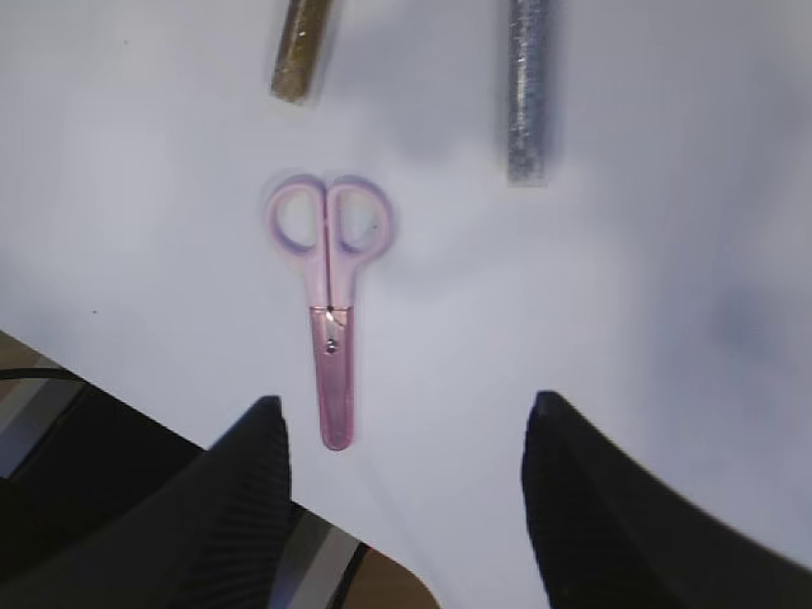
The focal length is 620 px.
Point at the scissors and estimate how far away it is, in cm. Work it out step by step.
Location: (331, 263)
Endpoints: (329, 185), (329, 448)
Size in pixels = 448 - 185 = 263 px
Physical size ≈ 12.1 cm
Depth = focal length × physical size / size in pixels = 620 × 12.1 / 263 = 28.5 cm
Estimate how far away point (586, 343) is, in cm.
26.9
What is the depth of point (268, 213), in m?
0.268
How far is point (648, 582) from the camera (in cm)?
6.7
